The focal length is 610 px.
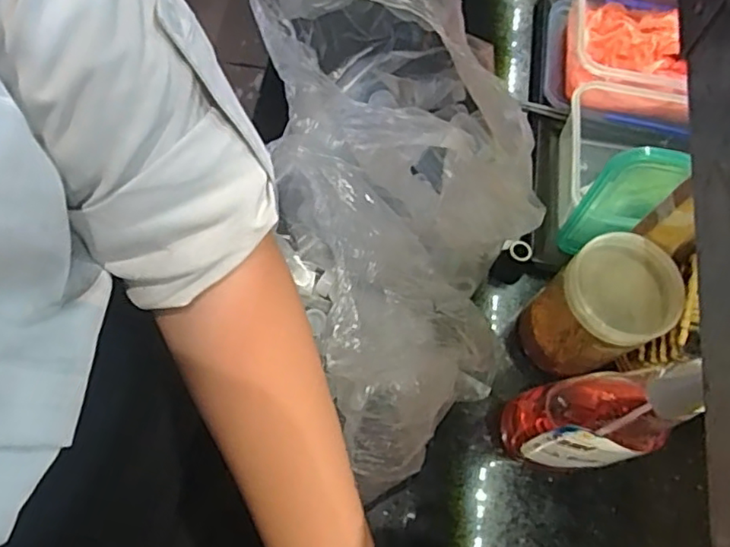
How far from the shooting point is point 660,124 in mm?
692

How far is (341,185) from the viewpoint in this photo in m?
0.490

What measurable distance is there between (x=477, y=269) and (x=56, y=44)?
17.40 inches

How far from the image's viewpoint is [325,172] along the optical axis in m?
0.484

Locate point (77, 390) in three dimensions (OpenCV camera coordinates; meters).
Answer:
(-0.131, 0.054, 0.279)

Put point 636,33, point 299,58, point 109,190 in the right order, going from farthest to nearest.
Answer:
1. point 636,33
2. point 299,58
3. point 109,190

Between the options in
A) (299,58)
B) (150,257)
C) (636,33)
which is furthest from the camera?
(636,33)

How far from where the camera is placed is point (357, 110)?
484mm

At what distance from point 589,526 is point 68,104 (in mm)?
538

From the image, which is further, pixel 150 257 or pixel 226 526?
pixel 226 526

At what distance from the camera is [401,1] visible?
1.493 feet

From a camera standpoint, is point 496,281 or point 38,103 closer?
point 38,103

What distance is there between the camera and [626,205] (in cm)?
64.0

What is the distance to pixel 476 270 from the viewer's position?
59.2 cm

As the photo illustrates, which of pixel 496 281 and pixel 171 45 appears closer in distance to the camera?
pixel 171 45

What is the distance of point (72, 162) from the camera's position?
0.813ft

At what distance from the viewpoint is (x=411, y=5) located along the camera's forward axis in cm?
45.8

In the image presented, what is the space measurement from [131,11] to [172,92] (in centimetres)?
3.3

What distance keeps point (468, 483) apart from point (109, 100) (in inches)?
18.05

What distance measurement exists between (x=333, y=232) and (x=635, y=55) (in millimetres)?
464

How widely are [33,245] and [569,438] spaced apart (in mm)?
384

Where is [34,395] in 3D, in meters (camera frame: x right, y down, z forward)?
(-0.145, 0.054, 0.268)

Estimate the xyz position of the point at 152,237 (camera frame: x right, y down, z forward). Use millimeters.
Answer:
(-98, -17, 280)
